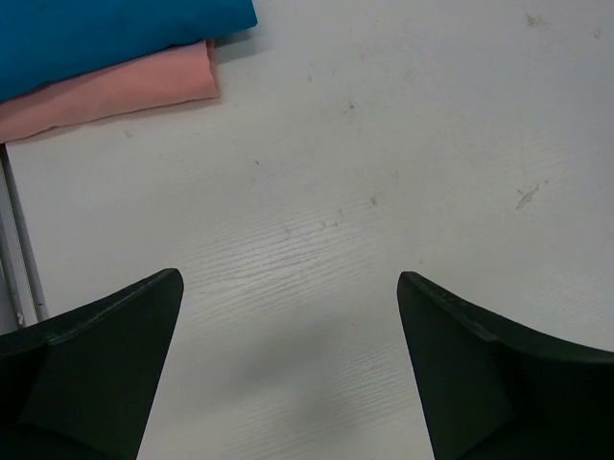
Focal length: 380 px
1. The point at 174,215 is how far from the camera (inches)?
The point at 174,215 sits about 12.1 in away.
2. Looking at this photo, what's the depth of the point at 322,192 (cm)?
The point at 322,192 sits about 31.2 cm away.
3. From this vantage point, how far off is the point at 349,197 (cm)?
The camera is 31.2 cm from the point at 349,197.
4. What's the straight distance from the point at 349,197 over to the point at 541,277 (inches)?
I get 6.7 in.
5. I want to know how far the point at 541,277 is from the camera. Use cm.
The camera is 30.4 cm from the point at 541,277.
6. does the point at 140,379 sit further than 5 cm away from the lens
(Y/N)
Y
